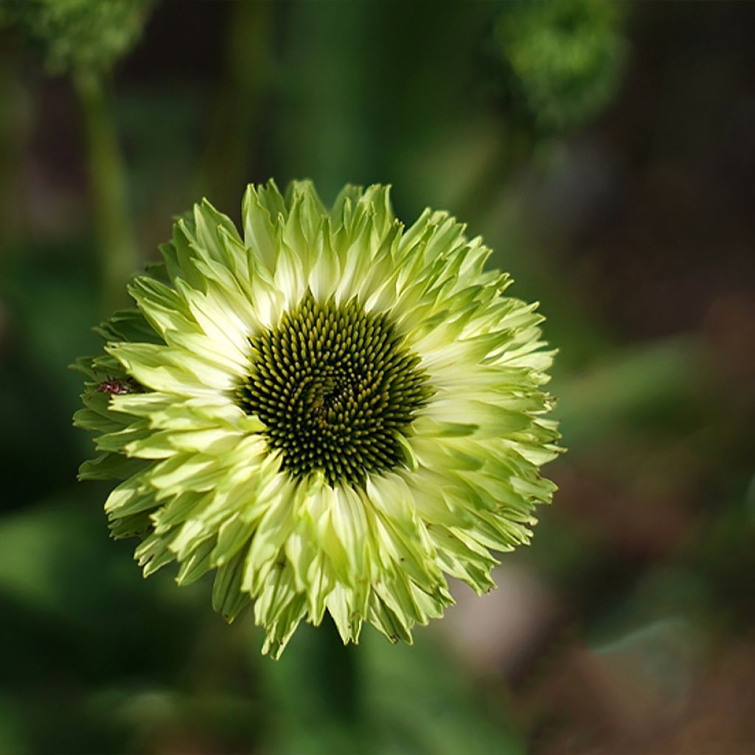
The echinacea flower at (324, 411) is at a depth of 23.0 cm.
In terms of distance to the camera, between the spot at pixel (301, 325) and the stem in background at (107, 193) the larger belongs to the stem in background at (107, 193).
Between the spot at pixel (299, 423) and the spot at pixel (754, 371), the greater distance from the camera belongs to the spot at pixel (754, 371).
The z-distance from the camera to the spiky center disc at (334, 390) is 23.3 cm.
